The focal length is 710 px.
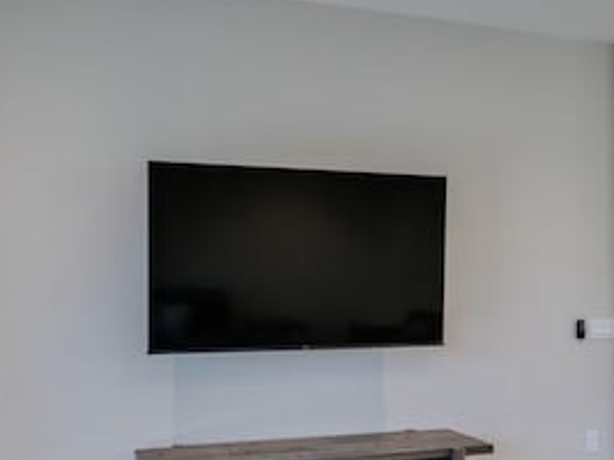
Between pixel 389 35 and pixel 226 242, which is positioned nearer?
pixel 226 242

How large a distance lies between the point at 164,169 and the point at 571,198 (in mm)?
2346

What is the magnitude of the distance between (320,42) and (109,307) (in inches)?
64.8

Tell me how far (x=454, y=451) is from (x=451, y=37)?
2113 millimetres

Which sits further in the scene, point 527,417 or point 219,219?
point 527,417

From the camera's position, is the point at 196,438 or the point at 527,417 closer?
the point at 196,438

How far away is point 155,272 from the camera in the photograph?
9.70ft

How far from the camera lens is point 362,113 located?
11.9 feet

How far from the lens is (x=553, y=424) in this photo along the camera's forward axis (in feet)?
12.9

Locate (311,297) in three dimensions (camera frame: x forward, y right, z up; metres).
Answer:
(3.19, 0.01, -0.32)

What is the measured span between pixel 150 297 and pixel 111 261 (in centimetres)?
30

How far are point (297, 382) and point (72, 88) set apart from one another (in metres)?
1.71

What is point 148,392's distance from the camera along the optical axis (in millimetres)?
3124

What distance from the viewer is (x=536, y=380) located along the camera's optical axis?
12.8ft

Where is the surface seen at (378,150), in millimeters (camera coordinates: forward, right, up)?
(3647, 350, 388)

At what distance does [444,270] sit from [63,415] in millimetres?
1985

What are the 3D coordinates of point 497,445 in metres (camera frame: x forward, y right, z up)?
(3.79, 1.02, -1.17)

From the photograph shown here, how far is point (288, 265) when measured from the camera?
3163 millimetres

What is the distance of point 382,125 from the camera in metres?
3.67

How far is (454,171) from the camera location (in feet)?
12.5

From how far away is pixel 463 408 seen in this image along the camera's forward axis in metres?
3.71
